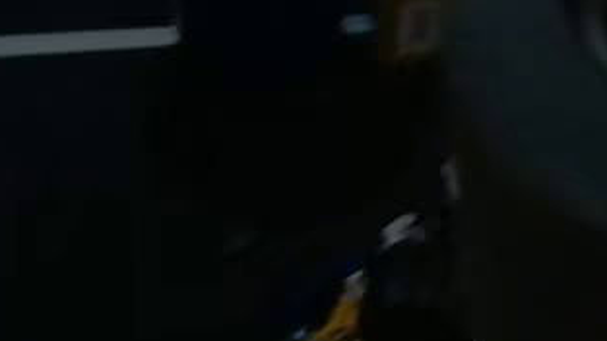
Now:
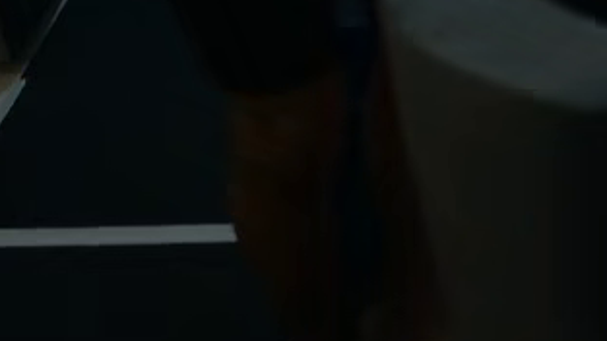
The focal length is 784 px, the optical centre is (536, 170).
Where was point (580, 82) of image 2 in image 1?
moved
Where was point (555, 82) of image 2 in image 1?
moved
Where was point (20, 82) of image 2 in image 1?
out of view
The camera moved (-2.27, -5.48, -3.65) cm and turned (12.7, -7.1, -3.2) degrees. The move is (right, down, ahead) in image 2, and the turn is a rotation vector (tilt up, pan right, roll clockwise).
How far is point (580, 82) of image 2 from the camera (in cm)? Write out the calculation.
In image 1: it moved, so can't triangulate
Depth by eye: about 3.9 cm
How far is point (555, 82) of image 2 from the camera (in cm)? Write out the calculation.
In image 1: it moved, so can't triangulate
Depth by eye: about 3.9 cm
